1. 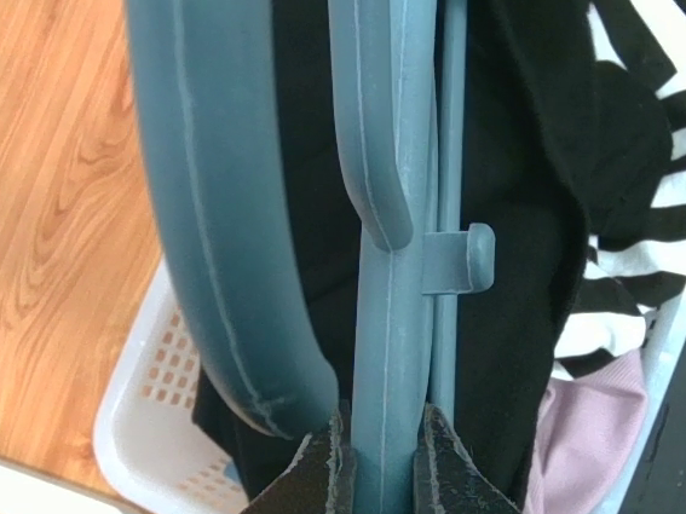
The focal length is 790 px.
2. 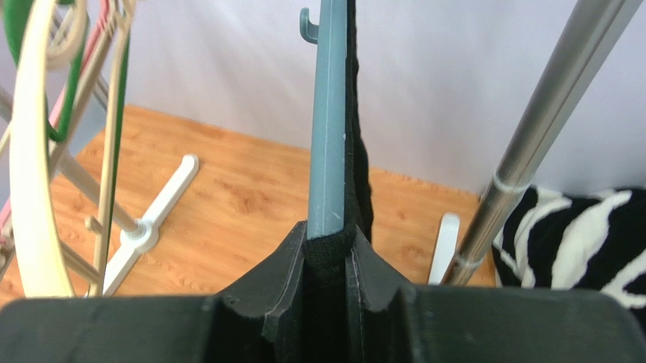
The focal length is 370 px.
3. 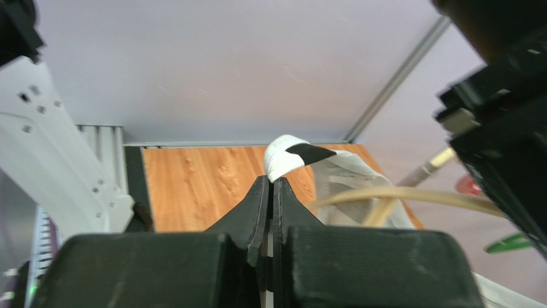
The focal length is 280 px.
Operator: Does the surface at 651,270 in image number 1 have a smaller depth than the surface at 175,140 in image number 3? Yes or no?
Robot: yes
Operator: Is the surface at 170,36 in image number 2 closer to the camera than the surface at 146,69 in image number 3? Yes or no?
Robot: no
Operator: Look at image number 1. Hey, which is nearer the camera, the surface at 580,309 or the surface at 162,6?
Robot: the surface at 162,6
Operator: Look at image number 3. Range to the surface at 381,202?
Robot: 16.3 centimetres
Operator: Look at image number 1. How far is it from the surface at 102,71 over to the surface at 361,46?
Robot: 52.8 centimetres
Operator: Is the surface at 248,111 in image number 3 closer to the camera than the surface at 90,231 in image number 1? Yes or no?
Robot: no
